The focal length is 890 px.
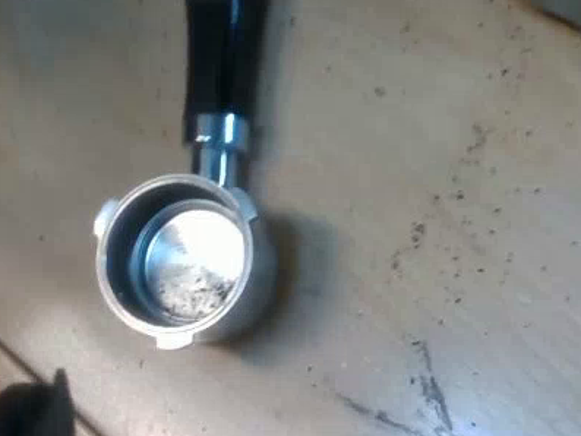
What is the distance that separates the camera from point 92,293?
370mm

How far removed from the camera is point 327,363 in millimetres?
329

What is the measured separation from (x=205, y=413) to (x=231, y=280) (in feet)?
0.170

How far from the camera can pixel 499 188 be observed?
330mm

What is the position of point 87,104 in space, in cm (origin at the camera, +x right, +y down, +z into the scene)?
(-8.9, -4.9, 40.1)

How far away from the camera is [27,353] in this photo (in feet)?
1.215

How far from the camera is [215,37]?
1.182ft

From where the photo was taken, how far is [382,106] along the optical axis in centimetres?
35.6

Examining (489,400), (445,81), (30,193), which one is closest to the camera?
(489,400)

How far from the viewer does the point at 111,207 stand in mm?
331

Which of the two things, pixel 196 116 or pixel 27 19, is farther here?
pixel 27 19

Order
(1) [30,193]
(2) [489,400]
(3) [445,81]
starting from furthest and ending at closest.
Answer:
1. (1) [30,193]
2. (3) [445,81]
3. (2) [489,400]

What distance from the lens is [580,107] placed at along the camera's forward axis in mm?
330

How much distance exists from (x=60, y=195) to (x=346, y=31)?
139 mm

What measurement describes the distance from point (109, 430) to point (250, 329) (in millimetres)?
67

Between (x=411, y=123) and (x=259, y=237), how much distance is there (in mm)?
79

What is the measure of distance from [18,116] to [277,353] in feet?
0.550

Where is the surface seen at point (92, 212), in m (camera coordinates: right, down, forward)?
(-0.082, -0.002, 0.382)

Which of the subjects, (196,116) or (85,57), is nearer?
(196,116)

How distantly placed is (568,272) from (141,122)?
0.190 m

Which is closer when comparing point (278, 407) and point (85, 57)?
point (278, 407)

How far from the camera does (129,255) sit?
335 millimetres

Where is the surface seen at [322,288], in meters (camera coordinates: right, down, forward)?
(0.012, 0.027, 0.339)
